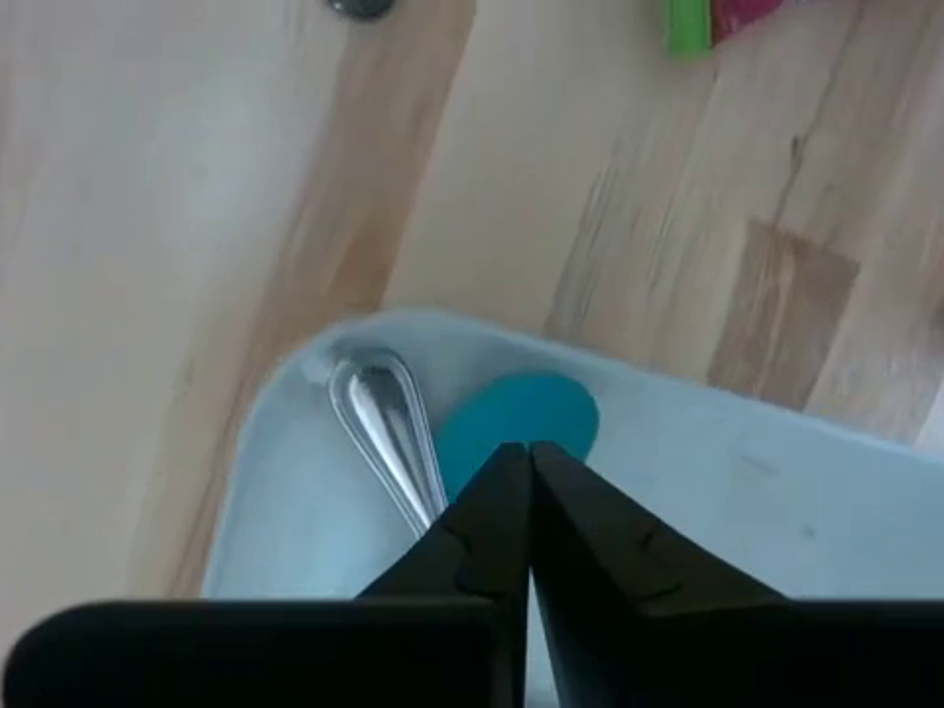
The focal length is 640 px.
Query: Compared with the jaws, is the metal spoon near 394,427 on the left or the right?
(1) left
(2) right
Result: (1) left
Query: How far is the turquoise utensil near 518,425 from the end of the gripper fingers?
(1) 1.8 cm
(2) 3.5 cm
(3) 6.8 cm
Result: (3) 6.8 cm
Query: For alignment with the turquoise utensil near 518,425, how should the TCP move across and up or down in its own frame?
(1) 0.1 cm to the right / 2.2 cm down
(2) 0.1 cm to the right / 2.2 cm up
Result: (1) 0.1 cm to the right / 2.2 cm down
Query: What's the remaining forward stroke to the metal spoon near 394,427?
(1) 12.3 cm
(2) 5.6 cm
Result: (2) 5.6 cm
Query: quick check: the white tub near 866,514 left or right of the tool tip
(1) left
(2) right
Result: (2) right
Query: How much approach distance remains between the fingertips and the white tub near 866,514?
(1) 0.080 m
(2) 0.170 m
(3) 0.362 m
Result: (1) 0.080 m
